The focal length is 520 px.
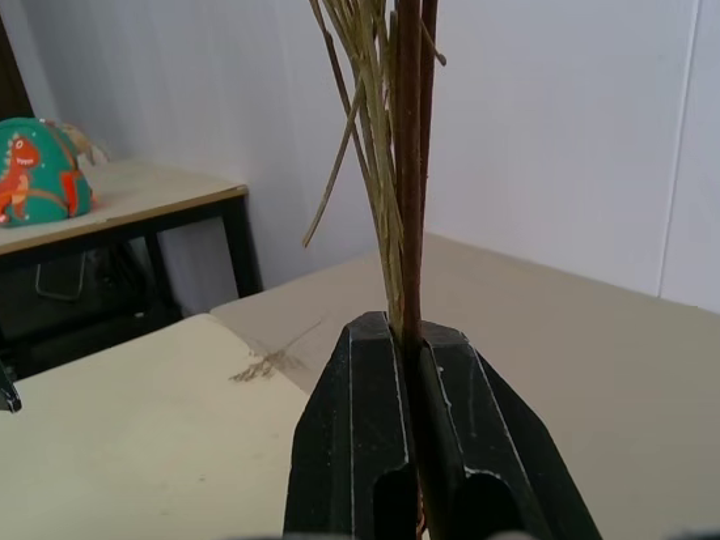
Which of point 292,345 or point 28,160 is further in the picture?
point 28,160

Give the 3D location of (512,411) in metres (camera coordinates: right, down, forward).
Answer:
(0.020, 0.018, 0.067)

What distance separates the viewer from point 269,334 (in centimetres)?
58.6

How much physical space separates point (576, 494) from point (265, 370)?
476mm

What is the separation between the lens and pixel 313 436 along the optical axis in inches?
2.51

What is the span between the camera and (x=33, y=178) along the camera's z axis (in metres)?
1.116

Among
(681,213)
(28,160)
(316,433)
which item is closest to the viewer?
(316,433)

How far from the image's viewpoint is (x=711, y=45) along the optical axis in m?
0.465

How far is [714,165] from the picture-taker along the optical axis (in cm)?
49.0

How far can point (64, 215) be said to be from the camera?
1159 mm

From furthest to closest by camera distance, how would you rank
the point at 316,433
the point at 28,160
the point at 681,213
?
1. the point at 28,160
2. the point at 681,213
3. the point at 316,433

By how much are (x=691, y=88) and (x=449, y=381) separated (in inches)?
21.48

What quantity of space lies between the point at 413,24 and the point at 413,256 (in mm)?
31

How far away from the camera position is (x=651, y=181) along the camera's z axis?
0.540 meters

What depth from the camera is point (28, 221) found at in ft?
3.714

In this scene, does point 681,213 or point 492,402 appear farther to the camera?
point 681,213

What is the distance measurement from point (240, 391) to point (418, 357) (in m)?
0.438

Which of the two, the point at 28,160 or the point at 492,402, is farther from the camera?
the point at 28,160

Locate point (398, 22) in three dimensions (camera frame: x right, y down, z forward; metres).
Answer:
(0.005, -0.031, 0.066)

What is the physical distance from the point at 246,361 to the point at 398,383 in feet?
1.601

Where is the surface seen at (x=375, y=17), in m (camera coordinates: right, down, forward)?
(0.002, -0.033, 0.069)

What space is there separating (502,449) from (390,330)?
0.086 feet

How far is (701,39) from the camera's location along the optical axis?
471 millimetres
